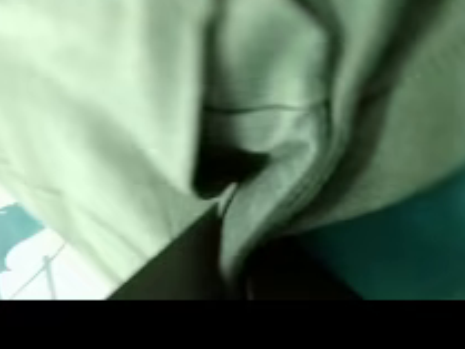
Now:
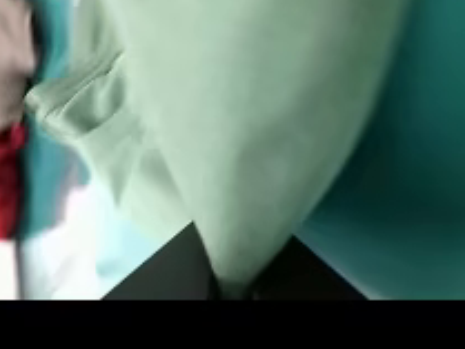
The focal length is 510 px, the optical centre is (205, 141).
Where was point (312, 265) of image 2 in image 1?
on the gripper
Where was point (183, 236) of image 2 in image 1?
on the gripper
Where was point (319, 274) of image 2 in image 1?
on the gripper
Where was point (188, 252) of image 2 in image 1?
on the gripper
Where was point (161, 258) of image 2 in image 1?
on the gripper
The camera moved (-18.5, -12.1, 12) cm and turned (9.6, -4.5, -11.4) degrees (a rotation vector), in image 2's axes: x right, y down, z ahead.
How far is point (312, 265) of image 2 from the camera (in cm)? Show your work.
Match in image 1: it moves with the camera, so can't triangulate
Depth by eye ≈ 12.0 cm
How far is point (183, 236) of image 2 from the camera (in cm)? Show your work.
Match in image 1: it moves with the camera, so can't triangulate
Depth by eye ≈ 13.9 cm
